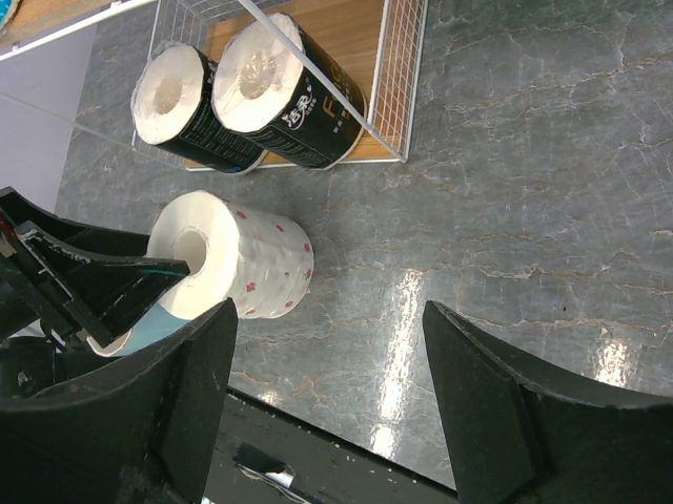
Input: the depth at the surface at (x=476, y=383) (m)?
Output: 0.094 meters
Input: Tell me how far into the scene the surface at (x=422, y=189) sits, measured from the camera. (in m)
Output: 0.373 meters
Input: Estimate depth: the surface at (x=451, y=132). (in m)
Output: 0.365 meters
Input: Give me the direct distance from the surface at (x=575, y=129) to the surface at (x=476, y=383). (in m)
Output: 0.299 meters
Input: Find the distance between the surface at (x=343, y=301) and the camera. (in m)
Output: 0.397 meters
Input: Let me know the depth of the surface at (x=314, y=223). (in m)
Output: 0.426 meters
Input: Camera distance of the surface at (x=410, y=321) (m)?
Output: 0.362 meters
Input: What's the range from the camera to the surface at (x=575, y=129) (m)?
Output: 0.317 meters
